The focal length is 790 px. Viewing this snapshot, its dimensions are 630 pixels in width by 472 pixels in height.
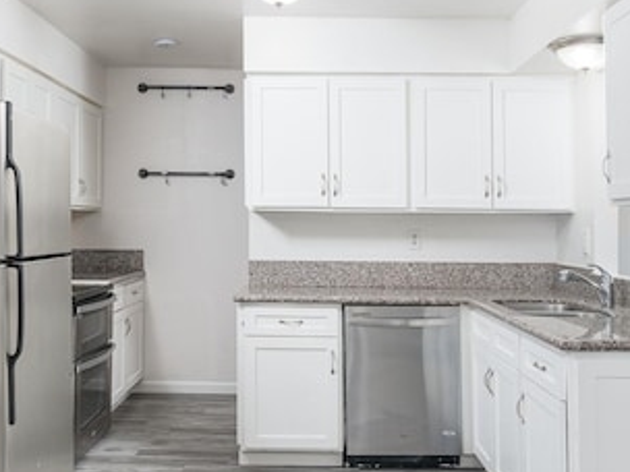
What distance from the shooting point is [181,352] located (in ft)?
19.2

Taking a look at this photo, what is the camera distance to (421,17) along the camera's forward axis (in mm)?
4424

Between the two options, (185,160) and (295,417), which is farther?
(185,160)

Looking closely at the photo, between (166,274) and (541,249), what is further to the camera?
(166,274)

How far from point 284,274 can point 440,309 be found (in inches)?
42.0

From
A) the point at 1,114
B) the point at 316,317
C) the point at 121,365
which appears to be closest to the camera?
the point at 1,114

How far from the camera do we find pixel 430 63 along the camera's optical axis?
4.47 metres

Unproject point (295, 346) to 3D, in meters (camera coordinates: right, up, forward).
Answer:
(-0.11, -0.57, 4.13)

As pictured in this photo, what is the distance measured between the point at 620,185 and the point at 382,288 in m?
1.97

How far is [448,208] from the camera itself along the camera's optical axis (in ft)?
14.8

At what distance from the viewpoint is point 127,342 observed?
528 cm

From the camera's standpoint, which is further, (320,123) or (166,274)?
(166,274)

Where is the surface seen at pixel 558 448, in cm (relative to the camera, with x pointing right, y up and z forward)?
(82, -71, 271)

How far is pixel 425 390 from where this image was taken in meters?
4.12

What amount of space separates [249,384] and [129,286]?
1.58 meters

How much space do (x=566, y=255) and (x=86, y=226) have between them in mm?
3349

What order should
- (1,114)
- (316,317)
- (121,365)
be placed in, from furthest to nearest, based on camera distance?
(121,365) → (316,317) → (1,114)

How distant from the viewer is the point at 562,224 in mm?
4726

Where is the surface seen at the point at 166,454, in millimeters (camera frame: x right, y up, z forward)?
(-811, -1190, 4315)

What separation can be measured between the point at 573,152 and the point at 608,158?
1.40m

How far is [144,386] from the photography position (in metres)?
5.82

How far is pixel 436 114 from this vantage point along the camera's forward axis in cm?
448

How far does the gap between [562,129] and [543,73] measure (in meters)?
0.33
